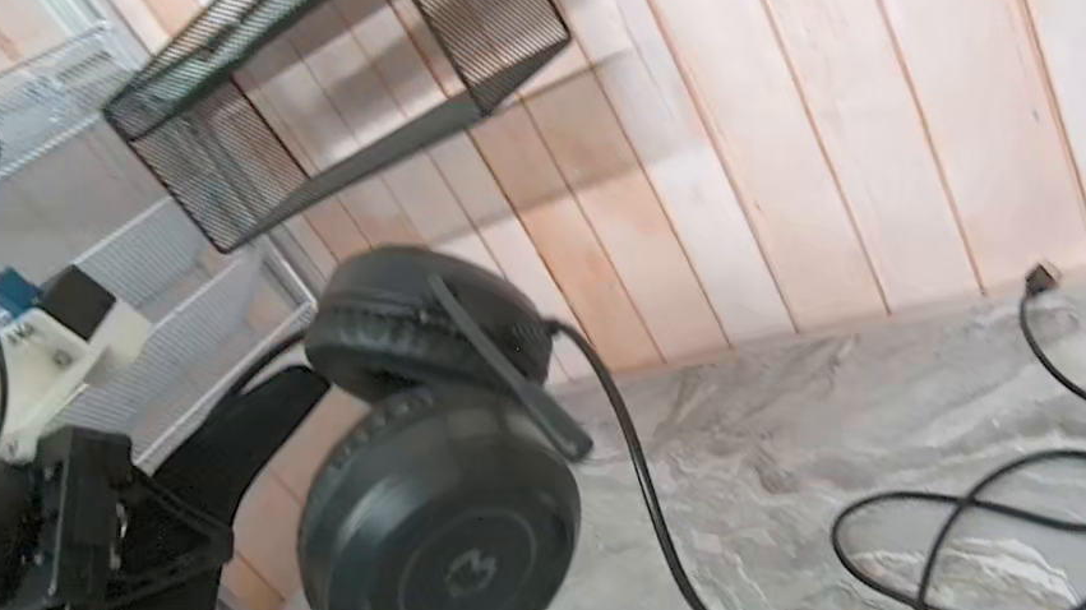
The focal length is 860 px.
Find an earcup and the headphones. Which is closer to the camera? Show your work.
Earcup: at (382, 340), depth ≈ 31.2 cm
Headphones: at (442, 516), depth ≈ 27.8 cm
Compare the depths: 27.8 < 31.2
Closer to the camera: headphones
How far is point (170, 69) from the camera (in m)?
0.60
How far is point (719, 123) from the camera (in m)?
0.61
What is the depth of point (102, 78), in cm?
65.0
